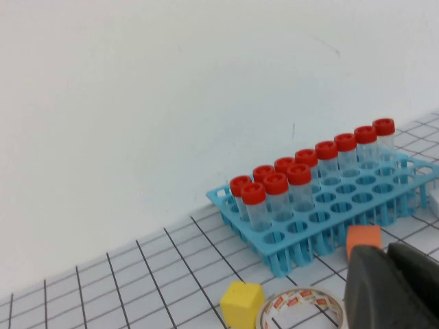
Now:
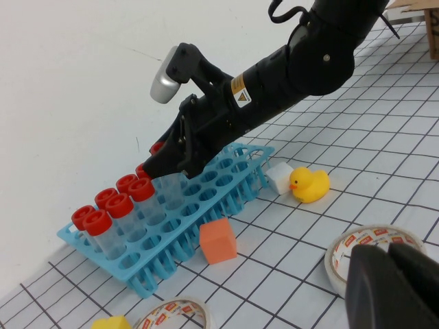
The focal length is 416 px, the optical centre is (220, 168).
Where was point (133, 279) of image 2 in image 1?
[273, 256]
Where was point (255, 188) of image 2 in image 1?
[412, 205]
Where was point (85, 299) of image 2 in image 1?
[220, 260]
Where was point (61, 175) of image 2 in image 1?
[221, 142]
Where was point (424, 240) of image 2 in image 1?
out of view
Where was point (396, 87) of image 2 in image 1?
out of view
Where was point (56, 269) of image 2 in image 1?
[197, 224]
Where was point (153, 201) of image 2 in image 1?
[305, 188]
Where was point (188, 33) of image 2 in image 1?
[374, 31]
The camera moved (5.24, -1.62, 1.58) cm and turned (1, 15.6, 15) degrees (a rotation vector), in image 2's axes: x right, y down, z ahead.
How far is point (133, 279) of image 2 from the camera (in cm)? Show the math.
Match in image 1: (273, 256)
Lens distortion: small
Without the rotation = (273, 256) rotated by (-1, -15.6, -15) degrees = (182, 261)
Parallax in x = 182 - 133 = 49 px
Pixels from centre = 182 - 220 = -38 px
Depth = (focal length * move right - pixels from centre * move ahead) / parallax = (416 * 5.24 - (-38) * 1.58) / 49 = (2179.84 - (-60.04)) / 49 = 2239.88 / 49 = 45.7 cm
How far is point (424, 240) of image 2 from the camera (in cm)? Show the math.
Match in image 1: out of view, so can't triangulate
Depth by eye: about 40.8 cm
